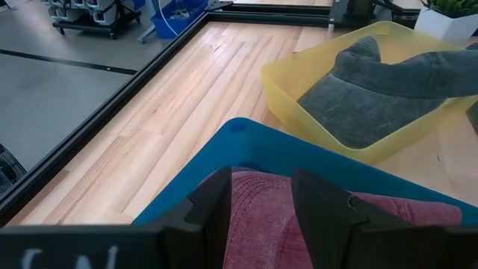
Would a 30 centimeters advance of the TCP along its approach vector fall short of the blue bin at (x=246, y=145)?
no
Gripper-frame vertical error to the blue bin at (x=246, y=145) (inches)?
2.2 inches down
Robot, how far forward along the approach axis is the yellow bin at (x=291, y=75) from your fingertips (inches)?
~11.6 inches
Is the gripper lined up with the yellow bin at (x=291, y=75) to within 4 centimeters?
no
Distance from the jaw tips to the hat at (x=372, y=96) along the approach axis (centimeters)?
~20.4 centimeters
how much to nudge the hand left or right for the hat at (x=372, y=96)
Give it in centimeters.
15.3 centimeters right
